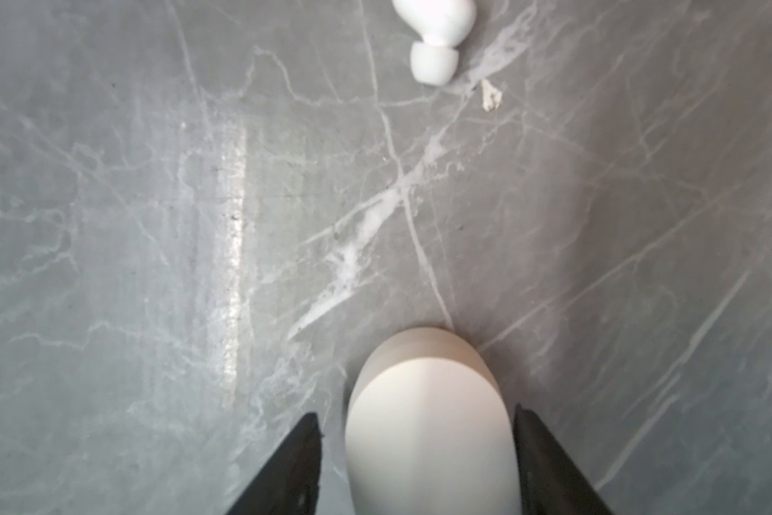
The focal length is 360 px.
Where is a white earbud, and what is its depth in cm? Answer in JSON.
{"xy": [432, 0], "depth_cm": 8.4}
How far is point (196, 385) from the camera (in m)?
0.11
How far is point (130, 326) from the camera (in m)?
0.10
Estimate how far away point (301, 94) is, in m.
0.10
